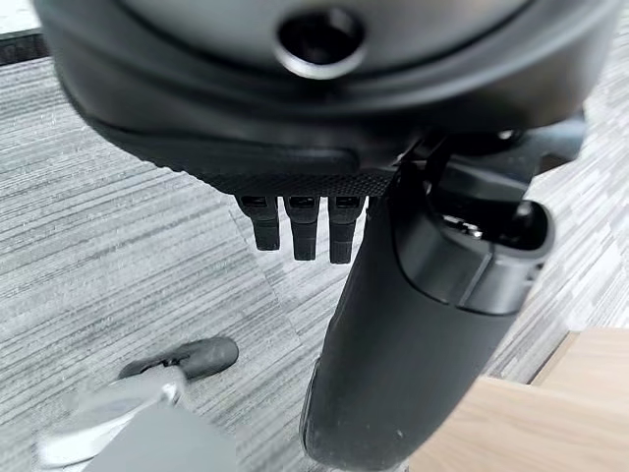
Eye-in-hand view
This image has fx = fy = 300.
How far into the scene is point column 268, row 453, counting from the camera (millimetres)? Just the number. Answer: 594
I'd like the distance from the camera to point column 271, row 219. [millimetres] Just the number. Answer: 149
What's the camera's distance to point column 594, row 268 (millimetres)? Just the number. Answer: 1226
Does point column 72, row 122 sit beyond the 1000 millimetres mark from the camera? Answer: No.
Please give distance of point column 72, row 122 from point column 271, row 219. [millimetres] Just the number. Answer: 619
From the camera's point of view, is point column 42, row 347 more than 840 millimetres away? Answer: No.
